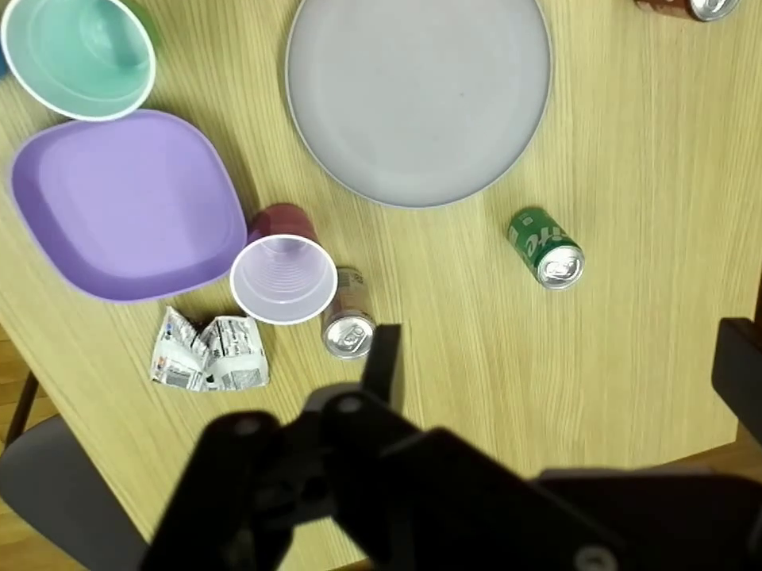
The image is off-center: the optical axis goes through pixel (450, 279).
Question: so where's the crumpled silver wrapper relative to the camera? x, y, z please, in centimetres, axes x forward, y left, z up.
Answer: 63.5, 26.2, -8.3

Question: Output the position of the magenta cup relative to the camera: x, y, z in centimetres, axes x forward, y left, z up.
Answer: 59.0, 16.8, -0.2

